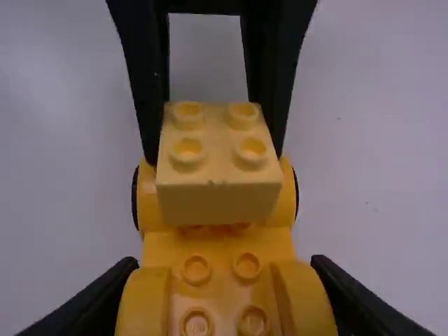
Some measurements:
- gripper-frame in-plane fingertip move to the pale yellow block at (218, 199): left: 2 millimeters / up: 34 millimeters
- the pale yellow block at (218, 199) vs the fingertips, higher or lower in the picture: higher
